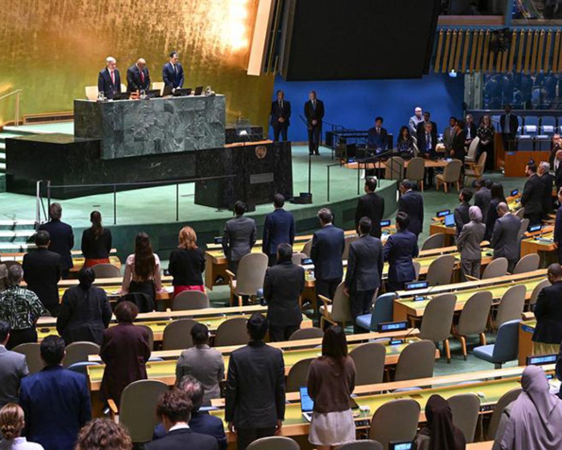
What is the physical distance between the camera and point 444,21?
85.8ft

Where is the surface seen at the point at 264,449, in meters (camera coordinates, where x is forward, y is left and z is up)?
(6.56, 0.10, -1.41)

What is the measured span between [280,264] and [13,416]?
4344 millimetres

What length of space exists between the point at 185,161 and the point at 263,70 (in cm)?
480

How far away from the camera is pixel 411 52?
2333 cm

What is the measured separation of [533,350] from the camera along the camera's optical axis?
9688 millimetres

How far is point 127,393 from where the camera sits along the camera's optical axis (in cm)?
768

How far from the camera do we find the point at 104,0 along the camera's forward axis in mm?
21266

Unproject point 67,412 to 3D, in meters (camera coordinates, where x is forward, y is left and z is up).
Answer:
(6.88, 1.40, -1.23)

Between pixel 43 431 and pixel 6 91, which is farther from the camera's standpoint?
pixel 6 91

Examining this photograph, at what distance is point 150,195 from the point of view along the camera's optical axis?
18.8 metres

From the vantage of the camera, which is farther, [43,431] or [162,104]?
[162,104]

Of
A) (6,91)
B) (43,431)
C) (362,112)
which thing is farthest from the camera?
(362,112)

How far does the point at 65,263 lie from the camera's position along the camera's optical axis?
496 inches

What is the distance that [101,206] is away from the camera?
17.3 metres

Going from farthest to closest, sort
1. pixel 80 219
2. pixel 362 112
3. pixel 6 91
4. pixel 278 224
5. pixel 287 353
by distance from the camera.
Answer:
pixel 362 112, pixel 6 91, pixel 80 219, pixel 278 224, pixel 287 353

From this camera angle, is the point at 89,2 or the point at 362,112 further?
the point at 362,112

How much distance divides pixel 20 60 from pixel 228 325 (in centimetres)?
1261

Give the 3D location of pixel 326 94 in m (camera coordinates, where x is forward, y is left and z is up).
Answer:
(27.27, -1.18, 3.39)

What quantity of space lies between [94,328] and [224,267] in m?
4.48

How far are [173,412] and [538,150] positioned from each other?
67.9 feet

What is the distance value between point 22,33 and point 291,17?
17.8 ft

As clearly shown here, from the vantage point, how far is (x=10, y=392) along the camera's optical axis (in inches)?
290
